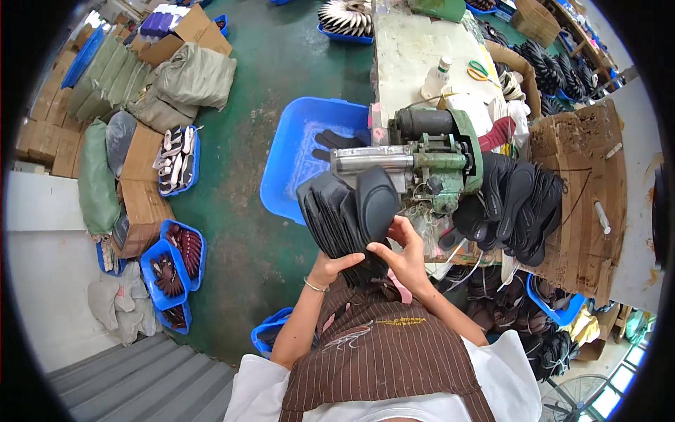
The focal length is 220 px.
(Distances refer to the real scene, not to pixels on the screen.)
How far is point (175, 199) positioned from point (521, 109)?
2.386 m

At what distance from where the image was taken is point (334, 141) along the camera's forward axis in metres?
1.064

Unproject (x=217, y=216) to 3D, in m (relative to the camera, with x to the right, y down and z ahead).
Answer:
(-0.978, -0.004, 1.566)

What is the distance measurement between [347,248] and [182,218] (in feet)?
6.049

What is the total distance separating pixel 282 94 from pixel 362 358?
1.771 m

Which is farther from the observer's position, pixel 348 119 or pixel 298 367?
pixel 348 119

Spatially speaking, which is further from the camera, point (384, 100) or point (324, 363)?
point (384, 100)

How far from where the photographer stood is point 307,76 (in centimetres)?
145.4

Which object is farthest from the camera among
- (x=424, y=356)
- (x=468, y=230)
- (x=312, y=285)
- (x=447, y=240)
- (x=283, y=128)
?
(x=283, y=128)

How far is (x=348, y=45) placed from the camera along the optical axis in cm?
133.4

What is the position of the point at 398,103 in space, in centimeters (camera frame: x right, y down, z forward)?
(22.6, -43.1, 71.7)

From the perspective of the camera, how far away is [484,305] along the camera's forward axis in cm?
108.7

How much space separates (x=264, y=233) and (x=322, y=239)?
4.227 feet

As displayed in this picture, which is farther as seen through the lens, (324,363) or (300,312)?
(300,312)

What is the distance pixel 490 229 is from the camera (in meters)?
0.523

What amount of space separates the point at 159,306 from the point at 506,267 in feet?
7.383

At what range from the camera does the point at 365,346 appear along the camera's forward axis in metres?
0.239

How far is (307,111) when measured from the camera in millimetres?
976

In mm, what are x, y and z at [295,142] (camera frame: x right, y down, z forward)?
(-219, -379, 1048)

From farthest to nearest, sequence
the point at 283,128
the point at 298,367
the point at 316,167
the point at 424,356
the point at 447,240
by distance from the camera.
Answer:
the point at 316,167 > the point at 283,128 > the point at 447,240 > the point at 298,367 > the point at 424,356

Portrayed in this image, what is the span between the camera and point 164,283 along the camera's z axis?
4.272 ft

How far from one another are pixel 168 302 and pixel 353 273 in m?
1.773

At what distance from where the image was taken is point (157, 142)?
4.281 feet
